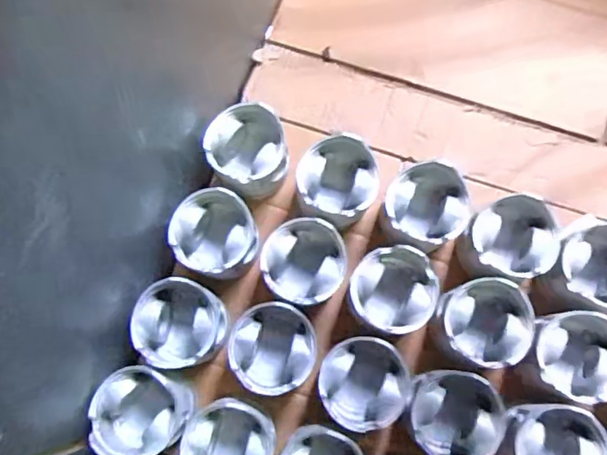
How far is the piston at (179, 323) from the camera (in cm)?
57.7
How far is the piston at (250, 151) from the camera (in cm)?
63.0
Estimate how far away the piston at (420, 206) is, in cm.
61.4
